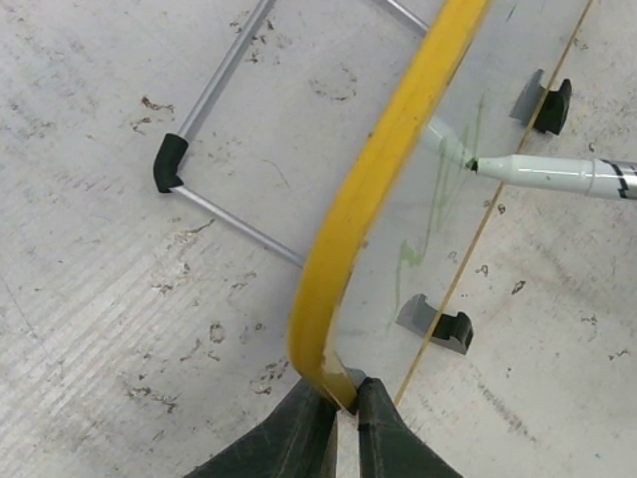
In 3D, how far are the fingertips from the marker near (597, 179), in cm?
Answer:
8.7
